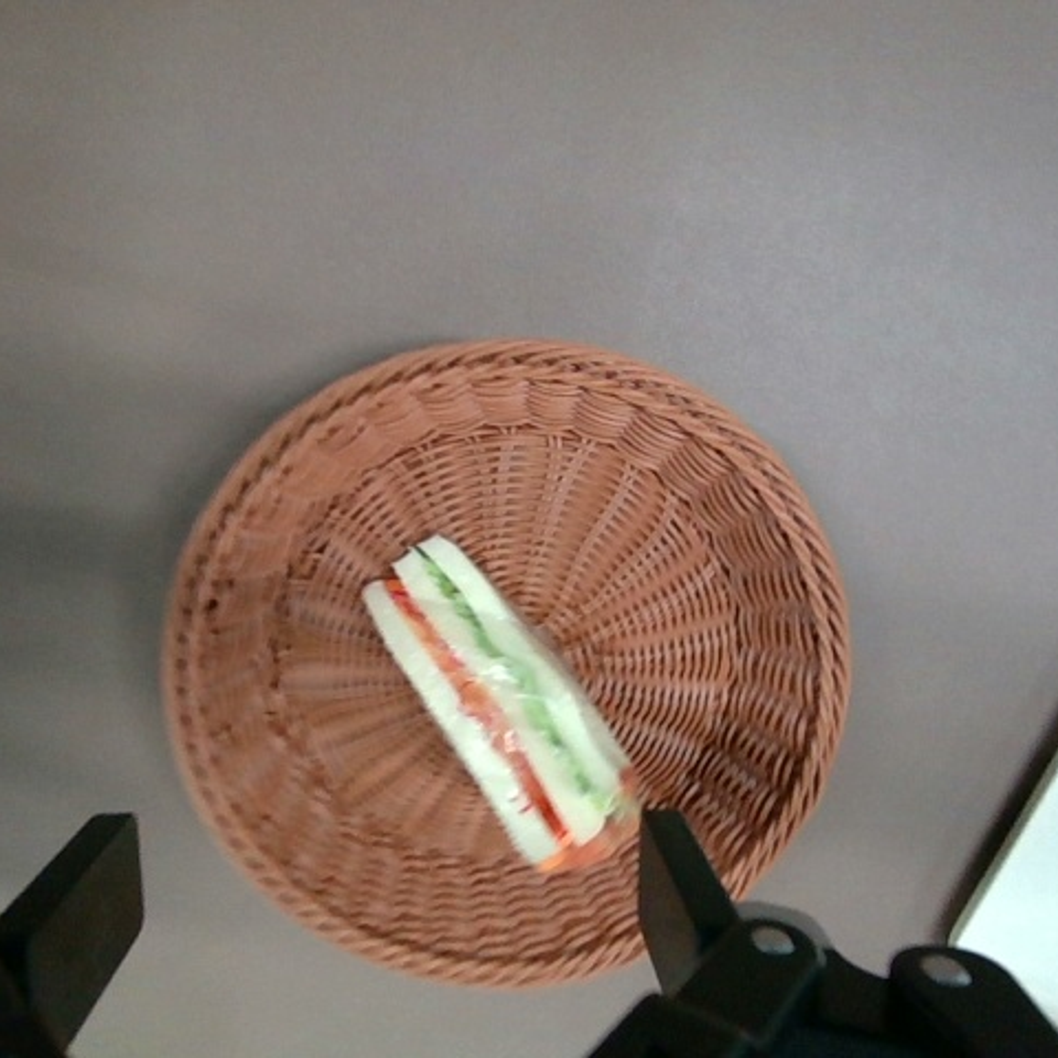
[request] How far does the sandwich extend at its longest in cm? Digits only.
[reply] 15.2
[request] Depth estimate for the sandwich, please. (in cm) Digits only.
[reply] 34.2
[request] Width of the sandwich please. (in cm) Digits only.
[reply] 5.6
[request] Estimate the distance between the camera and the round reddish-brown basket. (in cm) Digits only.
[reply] 39.6
